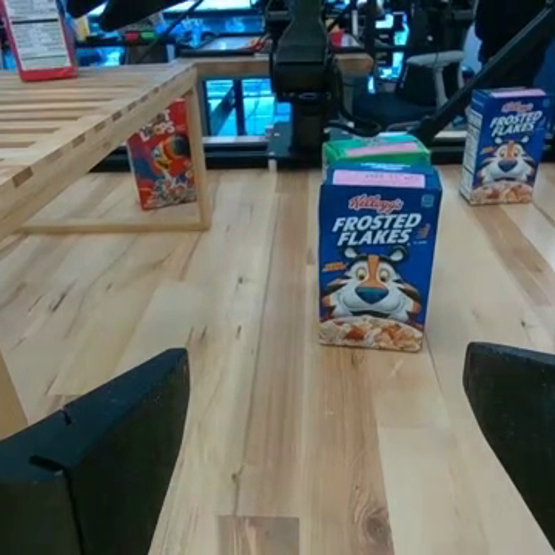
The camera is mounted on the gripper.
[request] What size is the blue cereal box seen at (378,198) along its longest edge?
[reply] Approx. 13.2 centimeters
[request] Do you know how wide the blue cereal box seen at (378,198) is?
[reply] Approx. 7.4 centimeters
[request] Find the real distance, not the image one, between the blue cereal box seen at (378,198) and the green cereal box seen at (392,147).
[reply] Approx. 7.6 centimeters
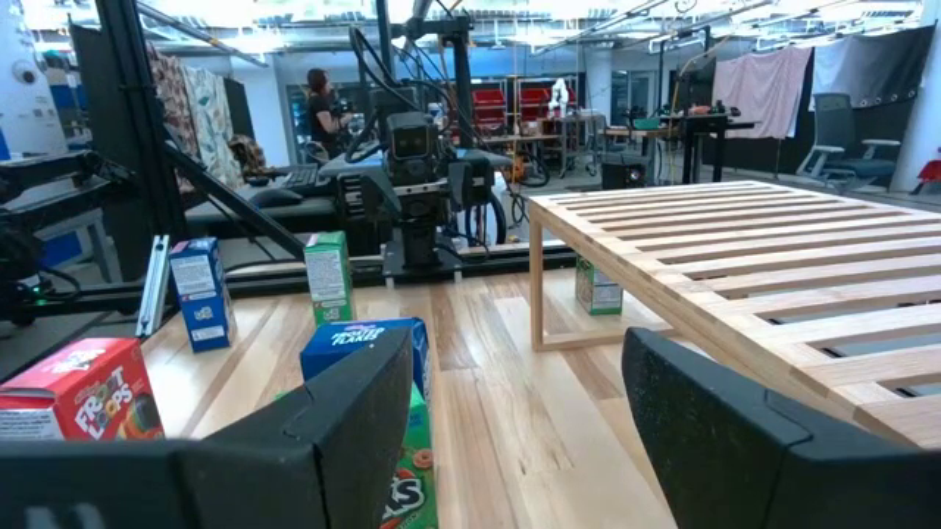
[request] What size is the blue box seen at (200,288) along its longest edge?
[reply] Approx. 13.0 centimeters
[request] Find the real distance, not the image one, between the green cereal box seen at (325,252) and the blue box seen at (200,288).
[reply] Approx. 15.3 centimeters
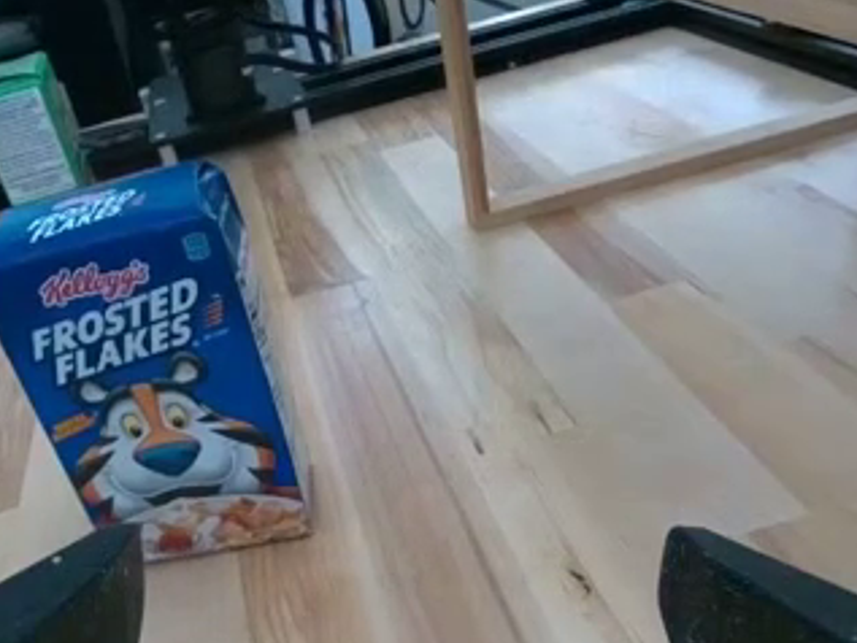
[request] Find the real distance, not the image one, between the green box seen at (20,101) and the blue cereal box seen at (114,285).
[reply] Approx. 28.0 centimeters
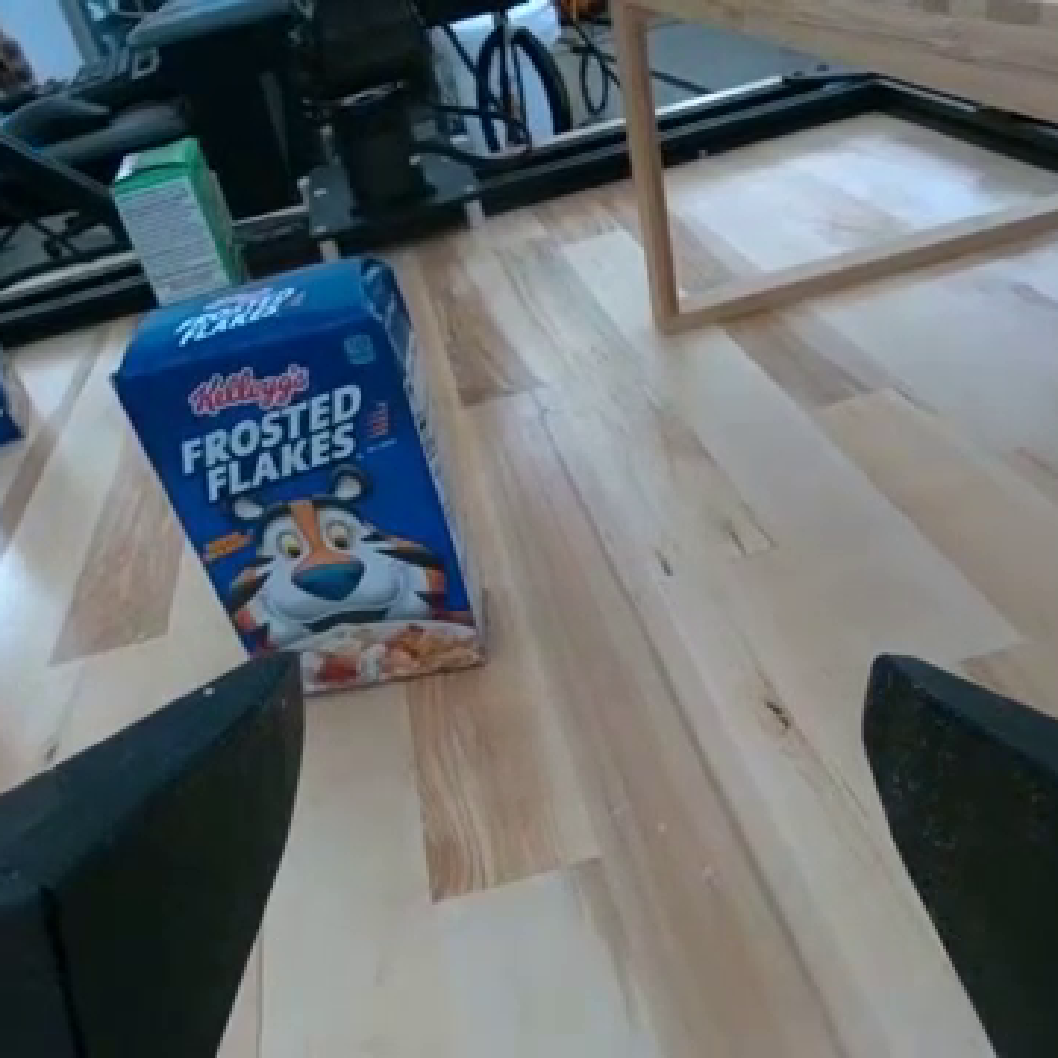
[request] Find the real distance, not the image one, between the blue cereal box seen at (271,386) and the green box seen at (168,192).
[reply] Approx. 28.1 centimeters
